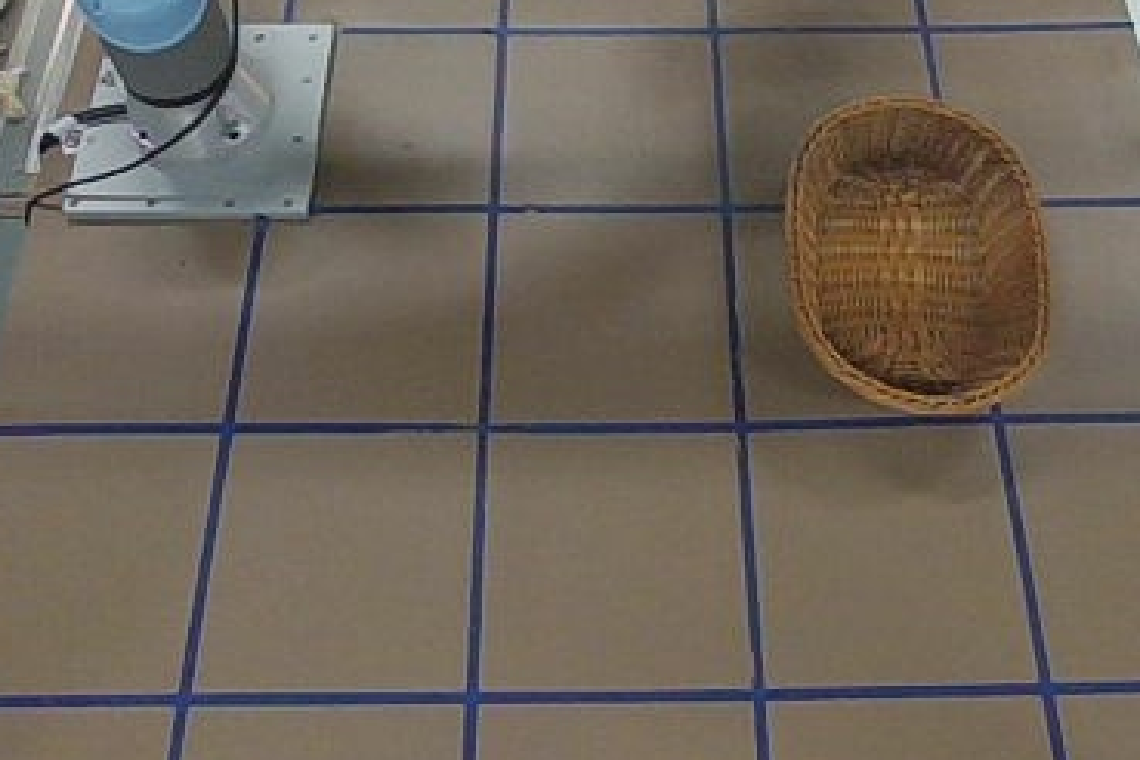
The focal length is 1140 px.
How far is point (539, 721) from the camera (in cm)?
93.4
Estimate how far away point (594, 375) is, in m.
1.087
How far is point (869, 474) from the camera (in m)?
1.035
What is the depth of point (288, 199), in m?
1.179
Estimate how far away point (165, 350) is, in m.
1.099
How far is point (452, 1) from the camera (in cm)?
132.1
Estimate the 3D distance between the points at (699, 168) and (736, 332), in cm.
19.4
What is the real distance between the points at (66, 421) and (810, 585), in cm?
69.7
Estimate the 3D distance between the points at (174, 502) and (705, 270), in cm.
54.4
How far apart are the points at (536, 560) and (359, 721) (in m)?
0.193
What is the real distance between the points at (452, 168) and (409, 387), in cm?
25.2
